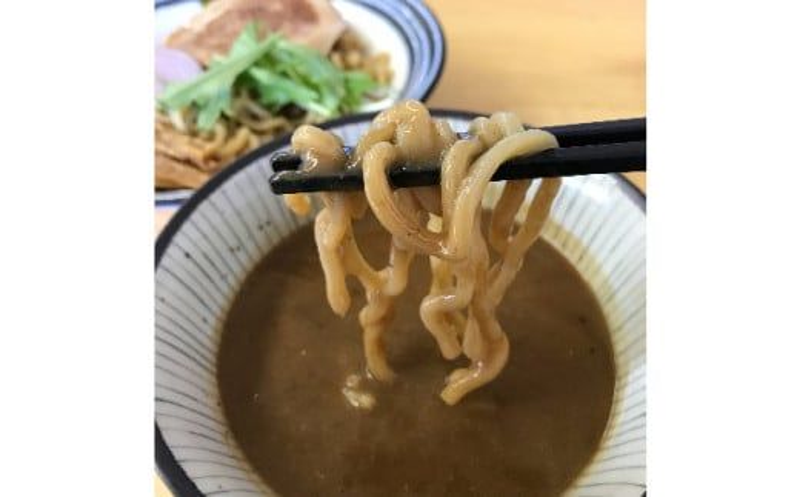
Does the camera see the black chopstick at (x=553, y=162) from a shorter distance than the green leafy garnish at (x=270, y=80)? yes
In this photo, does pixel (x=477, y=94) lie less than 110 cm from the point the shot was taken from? yes
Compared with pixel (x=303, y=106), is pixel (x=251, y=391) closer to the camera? yes
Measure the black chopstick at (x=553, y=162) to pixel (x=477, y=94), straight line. Straight line: 24.3 cm.
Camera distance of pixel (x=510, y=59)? The camera is 57.7 cm from pixel (x=510, y=59).
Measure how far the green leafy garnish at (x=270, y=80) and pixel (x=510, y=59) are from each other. Best guess: 12.2 cm.
